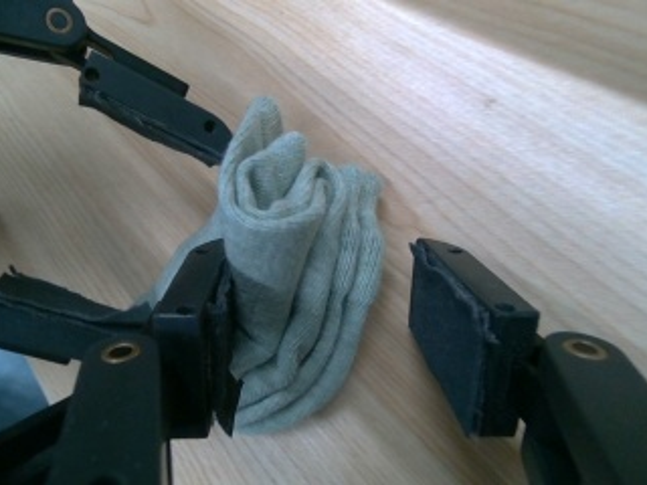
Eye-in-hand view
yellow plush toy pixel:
no yellow plush toy in view
point column 433, row 229 distance from lens:
116 mm
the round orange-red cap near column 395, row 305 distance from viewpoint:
no round orange-red cap visible
depth to the sock near column 304, row 251:
83 mm
